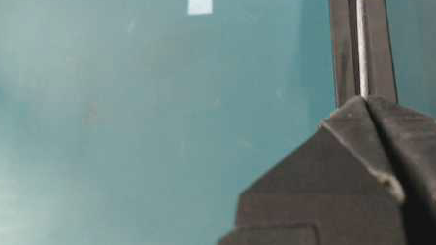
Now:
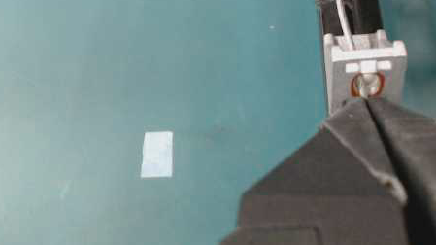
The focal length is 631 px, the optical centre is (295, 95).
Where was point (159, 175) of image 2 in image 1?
[202, 12]
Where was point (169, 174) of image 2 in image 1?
[210, 11]
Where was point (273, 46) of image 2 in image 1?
out of view
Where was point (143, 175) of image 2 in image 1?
[189, 12]
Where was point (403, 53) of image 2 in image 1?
out of view
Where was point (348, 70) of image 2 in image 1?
out of view
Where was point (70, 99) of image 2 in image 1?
out of view
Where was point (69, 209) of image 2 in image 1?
[135, 39]
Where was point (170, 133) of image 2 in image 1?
out of view
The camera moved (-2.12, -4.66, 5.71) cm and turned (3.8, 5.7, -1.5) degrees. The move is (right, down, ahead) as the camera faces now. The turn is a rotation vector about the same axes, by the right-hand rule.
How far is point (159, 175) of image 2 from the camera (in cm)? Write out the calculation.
Match in image 1: (202, 12)
Lens distortion: small
Corrected for the turn = (202, 12) rotated by (-3.8, -5.7, 1.5) degrees = (139, 50)
Parallax in y = 50 − 175 = -125 px
Pixels from centre = 50 − 95 = -45 px
Depth = (focal length × move down − pixels from centre × move ahead) / parallax = (631 × (-4.66) − (-45) × 5.71) / (-125) = (-2940.46 − (-256.95)) / (-125) = -2683.51 / (-125) = 21.5 cm
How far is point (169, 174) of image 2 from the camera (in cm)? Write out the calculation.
Match in image 1: (210, 11)
Lens distortion: small
Corrected for the turn = (210, 11) rotated by (-3.8, -5.7, 1.5) degrees = (148, 49)
Parallax in y = 49 − 174 = -125 px
Pixels from centre = 49 − 95 = -46 px
Depth = (focal length × move down − pixels from centre × move ahead) / parallax = (631 × (-4.66) − (-46) × 5.71) / (-125) = (-2940.46 − (-262.66)) / (-125) = -2677.8 / (-125) = 21.4 cm
